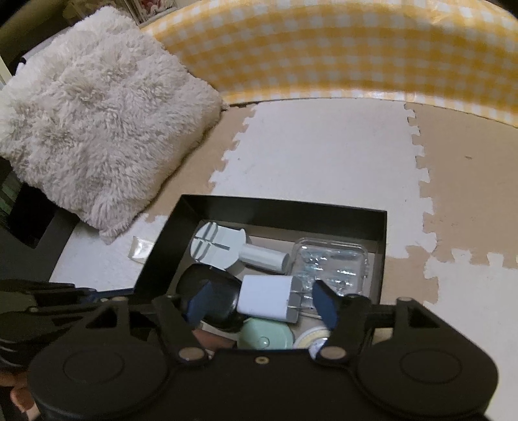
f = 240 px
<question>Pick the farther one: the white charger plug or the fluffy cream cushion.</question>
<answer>fluffy cream cushion</answer>
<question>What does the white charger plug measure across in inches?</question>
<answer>1.4</answer>
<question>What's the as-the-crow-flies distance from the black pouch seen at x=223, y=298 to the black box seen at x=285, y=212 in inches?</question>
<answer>3.6</answer>
